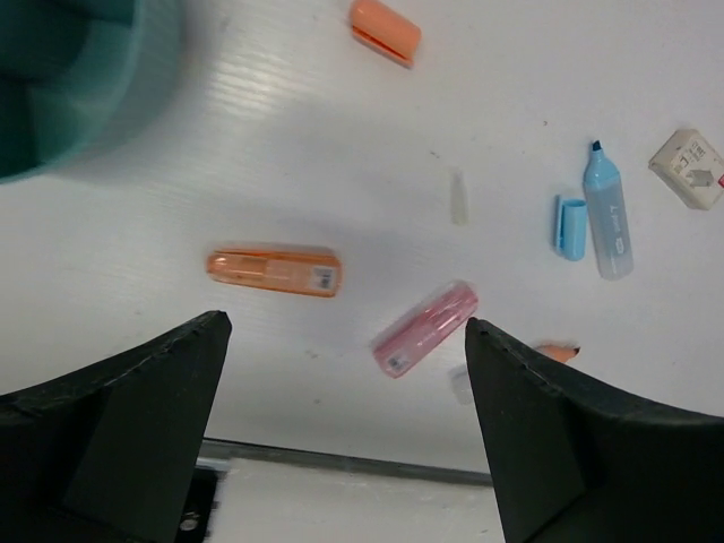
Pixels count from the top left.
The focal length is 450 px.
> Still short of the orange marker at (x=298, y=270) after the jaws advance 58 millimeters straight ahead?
yes
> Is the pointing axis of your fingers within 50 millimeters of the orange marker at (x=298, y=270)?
no
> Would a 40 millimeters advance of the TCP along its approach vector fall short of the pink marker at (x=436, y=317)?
yes
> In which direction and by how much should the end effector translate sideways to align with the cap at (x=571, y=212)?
147 millimeters right
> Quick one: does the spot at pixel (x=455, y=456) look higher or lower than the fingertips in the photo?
lower
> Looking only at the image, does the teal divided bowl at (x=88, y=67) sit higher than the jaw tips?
yes
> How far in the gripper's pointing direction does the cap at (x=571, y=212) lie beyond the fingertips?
about 143 millimeters
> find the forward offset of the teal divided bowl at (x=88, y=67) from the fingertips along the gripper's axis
about 135 millimeters
